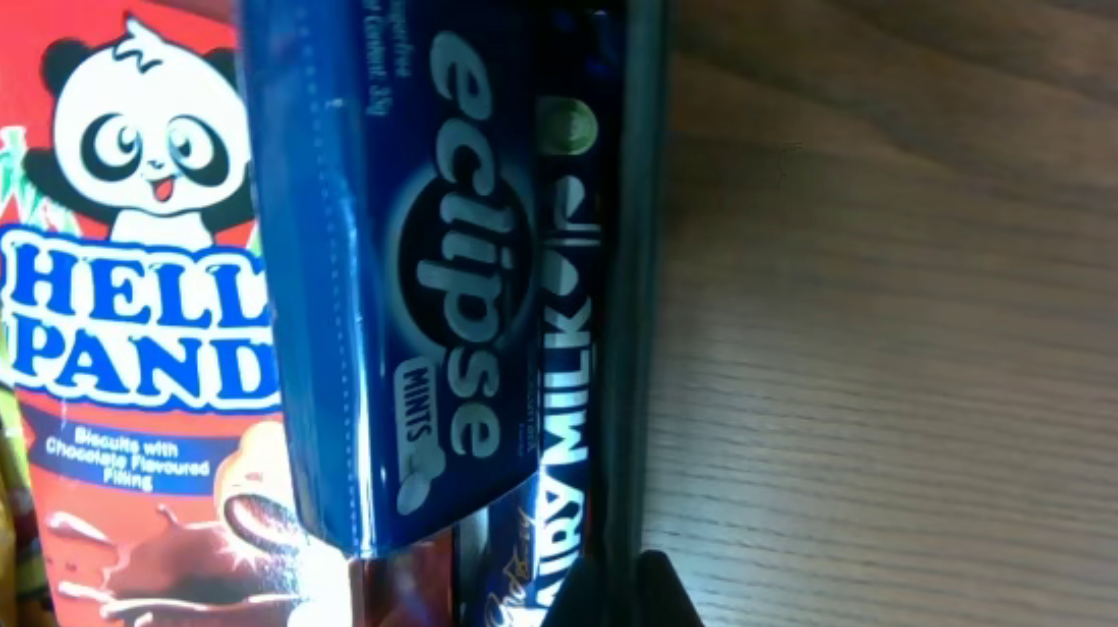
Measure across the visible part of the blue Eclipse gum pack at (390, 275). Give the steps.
Physical size ≈ 4.1 cm
Endpoints: (270, 279), (537, 272)
Apparent size = √((537 − 270)² + (279 − 272)²) = 267 px
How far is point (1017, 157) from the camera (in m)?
0.138
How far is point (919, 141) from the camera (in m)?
0.139
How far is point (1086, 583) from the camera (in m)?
0.162
